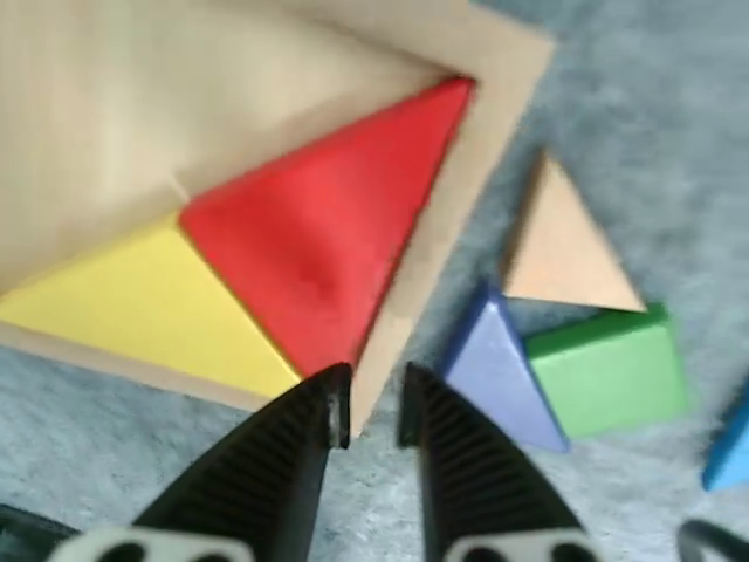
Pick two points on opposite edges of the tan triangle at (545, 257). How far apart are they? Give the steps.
Real size ≈ 2.5 cm
Edge pixels: (501, 283), (599, 226)
Size in the image = √((599 − 501)² + (283 − 226)²) = 113 px
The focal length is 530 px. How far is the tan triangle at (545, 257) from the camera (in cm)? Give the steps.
Depth = focal length × real size ÷ size in the image = 530 × 2.5 ÷ 113 = 11.7 cm
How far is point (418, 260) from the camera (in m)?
0.121
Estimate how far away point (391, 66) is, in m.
0.103
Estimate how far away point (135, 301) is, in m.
0.134
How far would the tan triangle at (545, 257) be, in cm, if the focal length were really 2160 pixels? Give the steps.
Depth = focal length × real size ÷ size in the image = 2160 × 2.5 ÷ 113 = 47.8 cm
